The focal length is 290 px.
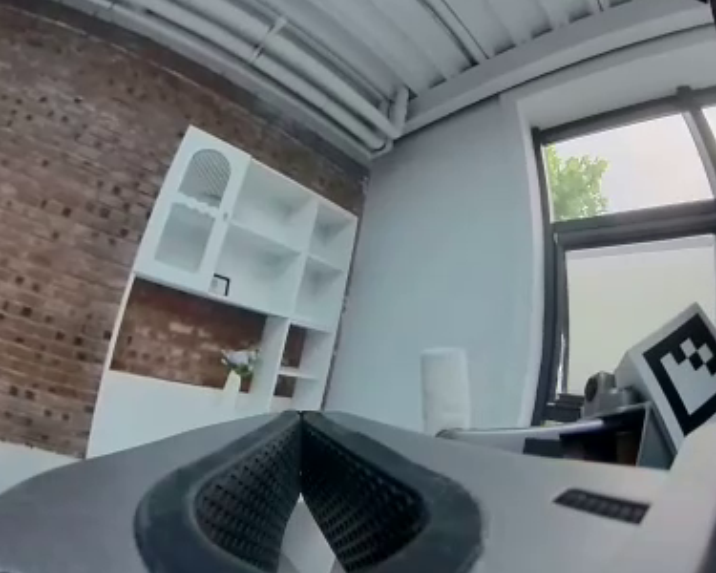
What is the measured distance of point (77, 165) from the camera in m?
0.84

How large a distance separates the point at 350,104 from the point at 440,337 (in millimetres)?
1386

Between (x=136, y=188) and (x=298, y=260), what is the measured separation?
0.87 meters

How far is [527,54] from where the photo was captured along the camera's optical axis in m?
1.27

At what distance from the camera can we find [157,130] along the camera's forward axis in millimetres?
1105

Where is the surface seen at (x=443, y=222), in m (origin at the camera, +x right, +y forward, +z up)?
(0.499, 1.643, 0.360)

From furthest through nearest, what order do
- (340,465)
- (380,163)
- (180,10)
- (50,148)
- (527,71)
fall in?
(380,163) > (527,71) > (180,10) > (50,148) > (340,465)

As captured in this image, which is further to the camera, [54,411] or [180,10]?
[180,10]

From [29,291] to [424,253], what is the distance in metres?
1.98

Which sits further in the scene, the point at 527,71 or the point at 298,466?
the point at 527,71

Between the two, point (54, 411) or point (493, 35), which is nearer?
point (54, 411)

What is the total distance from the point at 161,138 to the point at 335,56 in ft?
4.08

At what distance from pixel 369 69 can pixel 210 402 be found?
2.24 m

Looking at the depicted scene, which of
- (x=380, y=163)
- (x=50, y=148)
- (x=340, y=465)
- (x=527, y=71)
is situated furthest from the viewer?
(x=380, y=163)

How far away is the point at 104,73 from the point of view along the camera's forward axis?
869mm

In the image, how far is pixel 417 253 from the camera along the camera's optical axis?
1715 millimetres

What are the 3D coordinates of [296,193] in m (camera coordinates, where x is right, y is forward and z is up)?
(-0.307, 1.421, 0.483)

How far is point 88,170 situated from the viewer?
2.886ft

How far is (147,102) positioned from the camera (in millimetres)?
1056

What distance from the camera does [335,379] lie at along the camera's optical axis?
185.8cm

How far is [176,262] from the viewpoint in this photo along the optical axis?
0.96 meters

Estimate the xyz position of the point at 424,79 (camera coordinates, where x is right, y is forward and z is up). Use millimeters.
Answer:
(512, 1721, 1395)

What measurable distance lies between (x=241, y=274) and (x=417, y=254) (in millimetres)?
1004
